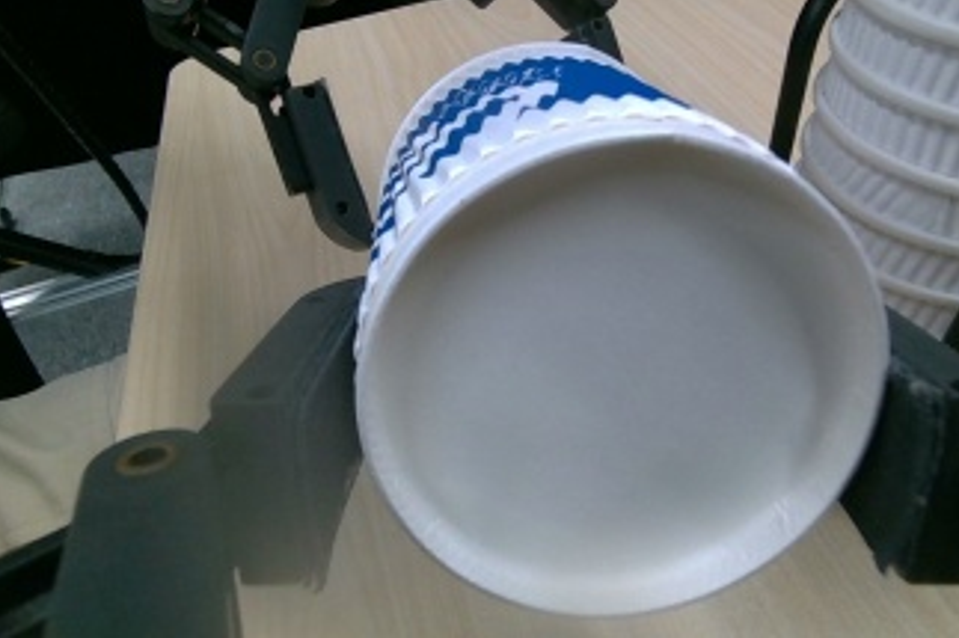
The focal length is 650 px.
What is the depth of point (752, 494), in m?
0.079
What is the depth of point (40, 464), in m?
0.290
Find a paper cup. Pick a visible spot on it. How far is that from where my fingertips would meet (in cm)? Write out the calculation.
Where the fingertips would meet: at (569, 318), depth ≈ 11.2 cm
Paper cup: at (622, 319), depth ≈ 7.2 cm
Ahead = object depth − fingertip depth = 7.2 − 11.2 = -4.0 cm
Right of the fingertips ≈ 0.3 cm
Down from the fingertips ≈ -0.2 cm
Straight-line distance = √(ahead² + right² + down²) = √((-4.0)² + 0.3² + (-0.2)²) = 4.0 cm
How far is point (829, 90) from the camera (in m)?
0.155
